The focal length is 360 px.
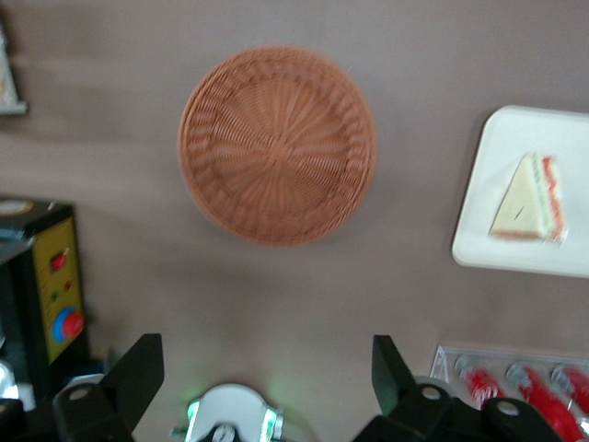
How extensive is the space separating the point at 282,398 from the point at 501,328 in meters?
0.462

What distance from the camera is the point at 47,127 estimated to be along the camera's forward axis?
57.7 centimetres

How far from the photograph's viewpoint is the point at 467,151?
1.874 feet

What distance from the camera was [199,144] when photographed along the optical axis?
550mm

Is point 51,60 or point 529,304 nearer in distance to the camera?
point 51,60

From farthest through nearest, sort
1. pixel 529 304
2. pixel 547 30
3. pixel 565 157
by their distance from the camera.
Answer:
pixel 529 304 > pixel 565 157 > pixel 547 30

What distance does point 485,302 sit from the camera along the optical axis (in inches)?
26.20

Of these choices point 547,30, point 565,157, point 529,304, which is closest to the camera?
point 547,30

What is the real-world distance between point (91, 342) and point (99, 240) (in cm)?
23.0

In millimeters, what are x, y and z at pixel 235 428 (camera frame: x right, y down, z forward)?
(-113, 370, 647)

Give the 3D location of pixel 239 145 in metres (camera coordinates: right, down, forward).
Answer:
(-0.091, -0.126, 0.565)

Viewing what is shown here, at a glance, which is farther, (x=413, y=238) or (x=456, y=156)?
(x=413, y=238)

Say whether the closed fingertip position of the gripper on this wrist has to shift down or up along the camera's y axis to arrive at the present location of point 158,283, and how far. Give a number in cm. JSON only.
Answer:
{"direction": "down", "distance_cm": 5.5}

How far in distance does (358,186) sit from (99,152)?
1.400 ft

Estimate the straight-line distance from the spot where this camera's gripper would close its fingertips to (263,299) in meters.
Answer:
0.522

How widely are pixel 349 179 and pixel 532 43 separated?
1.072 ft

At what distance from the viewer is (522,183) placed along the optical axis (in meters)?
0.585

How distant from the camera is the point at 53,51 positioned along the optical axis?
1.765 ft

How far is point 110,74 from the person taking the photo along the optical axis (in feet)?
1.793

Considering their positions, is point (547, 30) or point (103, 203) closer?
point (547, 30)

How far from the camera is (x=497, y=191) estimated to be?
59.1cm

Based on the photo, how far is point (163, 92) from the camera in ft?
1.817

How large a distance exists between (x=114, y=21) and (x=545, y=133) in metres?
0.678

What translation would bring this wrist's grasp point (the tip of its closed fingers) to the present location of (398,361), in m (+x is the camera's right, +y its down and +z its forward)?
(0.047, -0.005, -0.040)

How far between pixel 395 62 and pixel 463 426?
1.755ft

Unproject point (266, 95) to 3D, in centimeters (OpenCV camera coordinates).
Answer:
(-4.6, -19.7, 53.8)

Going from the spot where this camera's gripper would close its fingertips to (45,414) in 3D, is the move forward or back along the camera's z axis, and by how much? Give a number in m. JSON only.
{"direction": "back", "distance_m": 0.061}
